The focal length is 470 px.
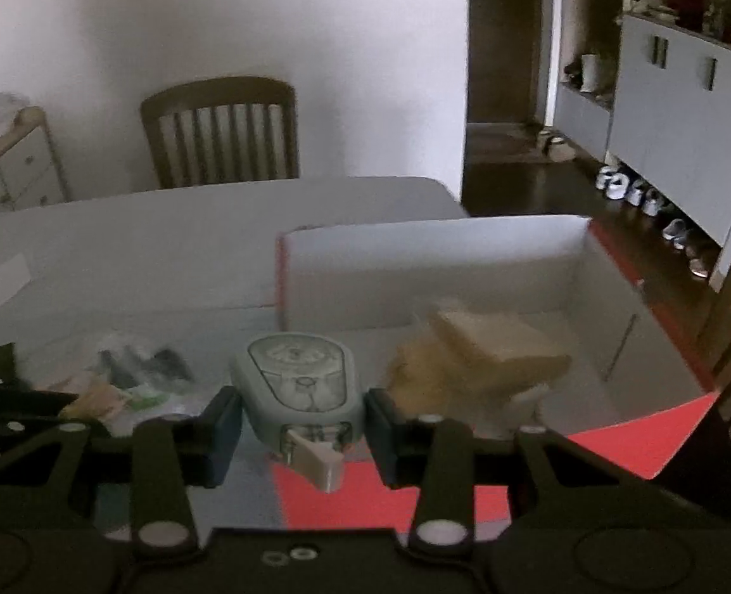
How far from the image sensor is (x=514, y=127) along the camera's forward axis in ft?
9.686

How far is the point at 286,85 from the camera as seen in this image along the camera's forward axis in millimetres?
1126

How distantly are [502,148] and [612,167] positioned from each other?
69.2 cm

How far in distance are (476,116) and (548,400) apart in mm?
2926

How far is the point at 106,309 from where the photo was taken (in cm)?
46.2

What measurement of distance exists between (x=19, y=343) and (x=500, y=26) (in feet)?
10.004

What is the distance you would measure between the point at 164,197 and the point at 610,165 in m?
2.455

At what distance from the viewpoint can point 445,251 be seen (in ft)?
1.296

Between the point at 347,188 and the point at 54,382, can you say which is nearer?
the point at 54,382

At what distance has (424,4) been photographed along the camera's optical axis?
3.662 ft

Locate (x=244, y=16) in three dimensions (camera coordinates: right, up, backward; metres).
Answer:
(-0.301, 0.748, -1.072)

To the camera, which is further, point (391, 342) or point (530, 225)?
point (391, 342)

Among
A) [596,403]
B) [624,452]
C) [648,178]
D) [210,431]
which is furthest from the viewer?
[648,178]

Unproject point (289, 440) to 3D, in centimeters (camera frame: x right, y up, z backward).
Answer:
(-2.0, -4.0, -12.5)

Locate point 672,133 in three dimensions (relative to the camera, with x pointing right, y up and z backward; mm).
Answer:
(1440, 727, -1749)

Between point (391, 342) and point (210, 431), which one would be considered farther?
point (391, 342)

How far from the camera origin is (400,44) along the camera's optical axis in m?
1.187

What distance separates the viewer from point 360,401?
0.447ft

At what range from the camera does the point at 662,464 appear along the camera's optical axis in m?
0.285

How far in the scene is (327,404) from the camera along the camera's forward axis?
0.440ft

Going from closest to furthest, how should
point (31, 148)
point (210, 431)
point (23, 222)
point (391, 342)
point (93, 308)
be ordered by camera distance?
point (210, 431), point (391, 342), point (93, 308), point (23, 222), point (31, 148)

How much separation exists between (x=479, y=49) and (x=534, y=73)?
43.0 centimetres

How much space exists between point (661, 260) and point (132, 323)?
2.133m
